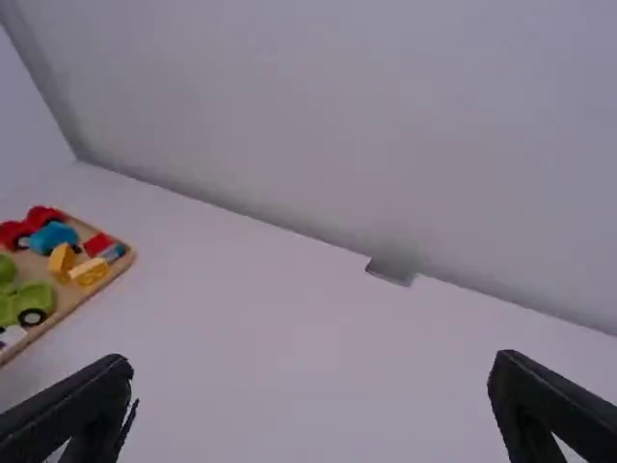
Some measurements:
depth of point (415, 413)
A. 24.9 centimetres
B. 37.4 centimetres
B
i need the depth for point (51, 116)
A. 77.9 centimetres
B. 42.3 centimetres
A
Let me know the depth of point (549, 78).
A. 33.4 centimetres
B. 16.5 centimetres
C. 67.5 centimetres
A
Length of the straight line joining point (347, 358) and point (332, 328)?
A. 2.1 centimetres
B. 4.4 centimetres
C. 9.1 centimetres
B
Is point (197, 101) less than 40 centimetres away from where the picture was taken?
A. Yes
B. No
B
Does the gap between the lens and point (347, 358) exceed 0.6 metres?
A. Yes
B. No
B
